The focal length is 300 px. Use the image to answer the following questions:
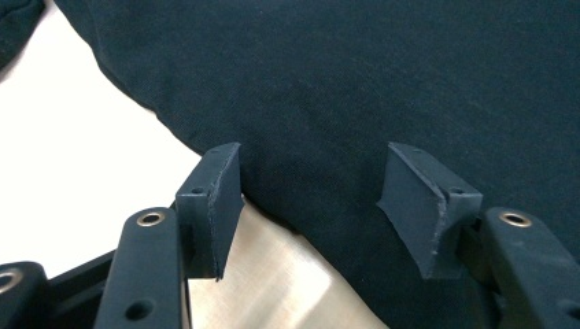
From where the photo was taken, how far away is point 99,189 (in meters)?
0.157

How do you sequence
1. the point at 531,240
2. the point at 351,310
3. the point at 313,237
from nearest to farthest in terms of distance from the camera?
the point at 531,240 < the point at 351,310 < the point at 313,237

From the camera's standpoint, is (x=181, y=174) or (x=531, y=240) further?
(x=181, y=174)

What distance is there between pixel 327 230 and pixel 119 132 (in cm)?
12.8

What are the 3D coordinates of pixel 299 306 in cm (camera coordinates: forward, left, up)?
(13.4, -0.4, -6.4)

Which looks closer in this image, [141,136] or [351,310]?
[351,310]

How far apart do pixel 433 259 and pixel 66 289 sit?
89 millimetres

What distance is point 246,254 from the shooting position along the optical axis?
141 millimetres

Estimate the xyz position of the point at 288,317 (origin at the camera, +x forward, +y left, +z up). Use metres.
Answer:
(0.133, 0.001, -0.068)

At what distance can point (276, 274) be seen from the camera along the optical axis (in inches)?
5.49

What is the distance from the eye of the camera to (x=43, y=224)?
151mm

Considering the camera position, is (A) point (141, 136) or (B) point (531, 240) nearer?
(B) point (531, 240)

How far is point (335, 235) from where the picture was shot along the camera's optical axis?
0.149 m

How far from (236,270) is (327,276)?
4.3cm

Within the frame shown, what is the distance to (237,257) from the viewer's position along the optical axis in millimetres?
140

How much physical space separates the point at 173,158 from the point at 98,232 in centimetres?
5.2

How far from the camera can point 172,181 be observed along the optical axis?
0.157 meters

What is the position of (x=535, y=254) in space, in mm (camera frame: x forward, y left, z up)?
(60, -50, -18)

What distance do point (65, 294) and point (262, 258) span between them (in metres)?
0.088

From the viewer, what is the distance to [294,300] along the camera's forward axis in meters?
0.135

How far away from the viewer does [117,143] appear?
16.6cm

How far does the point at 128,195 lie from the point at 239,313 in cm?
8.3

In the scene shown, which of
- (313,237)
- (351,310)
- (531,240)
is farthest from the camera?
(313,237)
